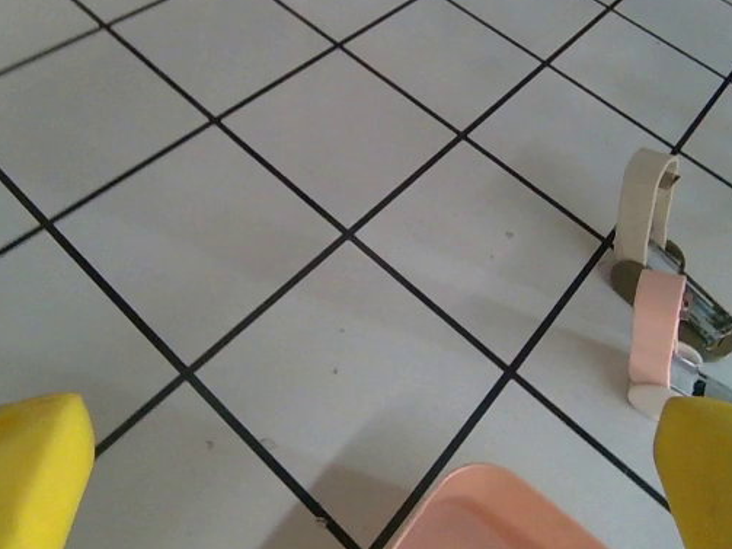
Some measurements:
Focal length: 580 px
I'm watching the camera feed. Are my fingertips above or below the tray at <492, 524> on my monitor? Above.
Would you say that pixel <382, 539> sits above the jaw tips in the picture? No.
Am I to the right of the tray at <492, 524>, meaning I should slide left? No.
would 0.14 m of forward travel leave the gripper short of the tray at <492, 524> No.
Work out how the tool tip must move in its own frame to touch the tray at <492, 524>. Right: 0.047 m; down: 0.131 m; forward: 0.074 m.
